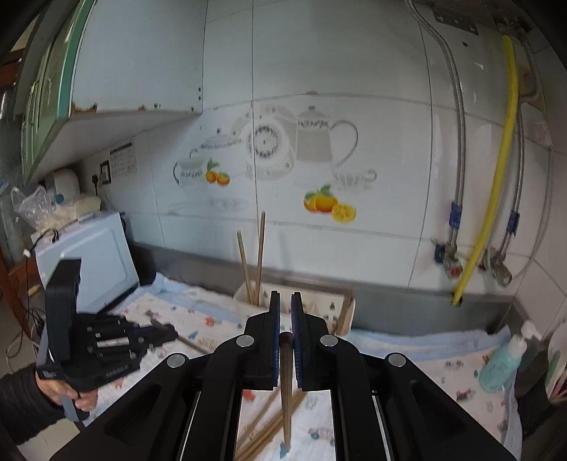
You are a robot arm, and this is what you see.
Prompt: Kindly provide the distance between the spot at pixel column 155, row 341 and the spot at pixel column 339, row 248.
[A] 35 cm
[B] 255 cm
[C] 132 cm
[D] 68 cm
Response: A

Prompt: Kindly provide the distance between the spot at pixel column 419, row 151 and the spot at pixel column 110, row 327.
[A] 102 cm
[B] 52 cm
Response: B

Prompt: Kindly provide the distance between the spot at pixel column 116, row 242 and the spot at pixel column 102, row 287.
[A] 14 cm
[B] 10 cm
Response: A

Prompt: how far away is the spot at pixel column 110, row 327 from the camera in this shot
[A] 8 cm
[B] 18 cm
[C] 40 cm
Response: B

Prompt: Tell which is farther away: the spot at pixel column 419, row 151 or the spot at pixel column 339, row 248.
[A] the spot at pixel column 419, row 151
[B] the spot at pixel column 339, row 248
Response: B

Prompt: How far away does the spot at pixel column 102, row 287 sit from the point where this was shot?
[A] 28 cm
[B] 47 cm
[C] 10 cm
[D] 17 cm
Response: B

